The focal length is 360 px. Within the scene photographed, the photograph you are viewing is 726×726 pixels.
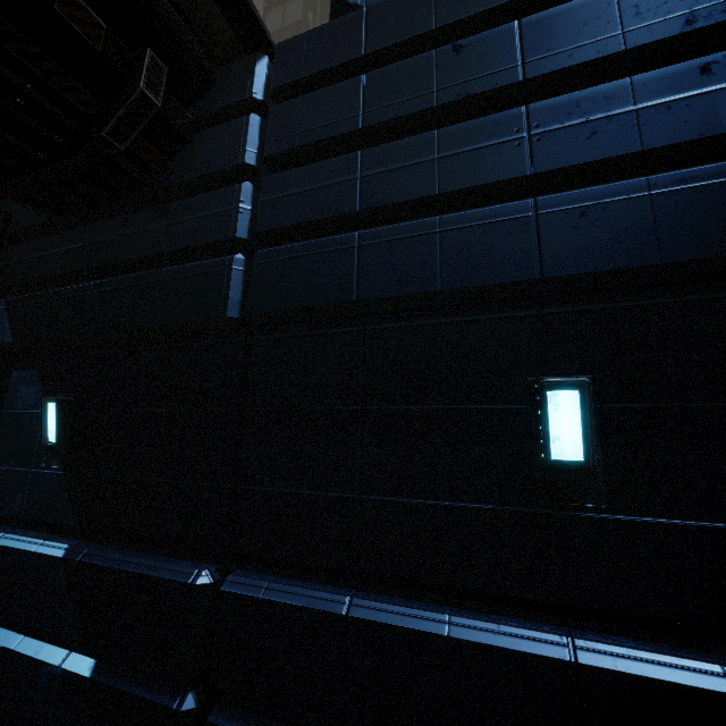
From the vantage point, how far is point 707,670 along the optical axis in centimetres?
203

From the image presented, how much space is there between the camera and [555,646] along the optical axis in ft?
7.47

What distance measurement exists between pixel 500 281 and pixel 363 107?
7.99 feet

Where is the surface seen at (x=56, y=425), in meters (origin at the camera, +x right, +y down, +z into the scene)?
(-3.76, 0.77, 4.45)

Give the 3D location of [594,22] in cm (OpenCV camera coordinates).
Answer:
(195, -286, 305)

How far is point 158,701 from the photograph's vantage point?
3.10 m

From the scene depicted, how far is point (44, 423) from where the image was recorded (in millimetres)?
4586

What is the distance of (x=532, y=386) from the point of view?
279 cm

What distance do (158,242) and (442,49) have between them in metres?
3.74

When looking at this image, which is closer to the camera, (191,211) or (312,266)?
(312,266)

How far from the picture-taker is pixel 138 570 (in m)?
3.48

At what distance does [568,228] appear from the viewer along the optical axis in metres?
2.76

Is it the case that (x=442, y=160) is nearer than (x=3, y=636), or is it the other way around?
(x=442, y=160)

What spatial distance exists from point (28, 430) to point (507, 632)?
19.7 feet

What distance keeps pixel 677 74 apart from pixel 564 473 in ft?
10.2

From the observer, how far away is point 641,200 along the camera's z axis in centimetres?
262

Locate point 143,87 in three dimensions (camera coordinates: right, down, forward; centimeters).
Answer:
(-230, -289, 381)

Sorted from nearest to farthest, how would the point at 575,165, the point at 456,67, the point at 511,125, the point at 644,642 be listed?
the point at 644,642, the point at 575,165, the point at 511,125, the point at 456,67

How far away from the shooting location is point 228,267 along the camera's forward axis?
3.91 m

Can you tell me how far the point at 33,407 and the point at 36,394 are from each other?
185mm

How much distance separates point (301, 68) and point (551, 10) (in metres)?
2.59

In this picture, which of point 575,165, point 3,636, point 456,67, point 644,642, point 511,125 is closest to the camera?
point 644,642
